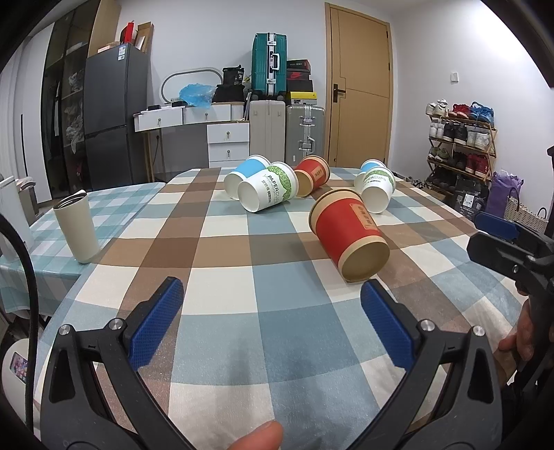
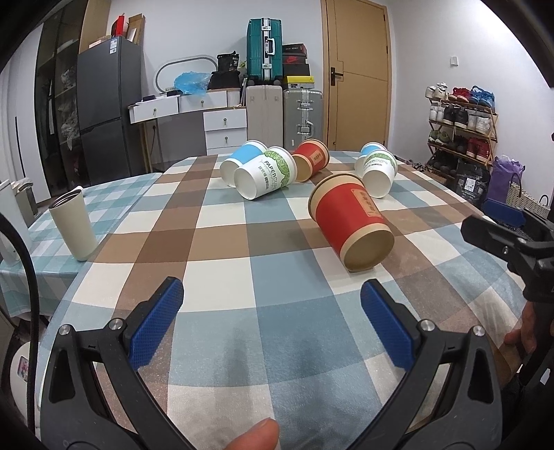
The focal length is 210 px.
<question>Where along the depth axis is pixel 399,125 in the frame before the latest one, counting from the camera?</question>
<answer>222.5 centimeters.</answer>
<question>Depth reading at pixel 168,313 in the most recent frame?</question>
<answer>8.6 centimeters.</answer>
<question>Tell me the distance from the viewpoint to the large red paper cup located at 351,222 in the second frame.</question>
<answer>17.6 centimeters.</answer>
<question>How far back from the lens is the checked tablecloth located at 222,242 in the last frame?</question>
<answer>23.6 centimeters.</answer>
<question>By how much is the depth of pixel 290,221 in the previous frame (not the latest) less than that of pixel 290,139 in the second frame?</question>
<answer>140.3 centimeters.</answer>
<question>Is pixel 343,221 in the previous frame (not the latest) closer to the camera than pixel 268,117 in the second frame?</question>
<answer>Yes.</answer>
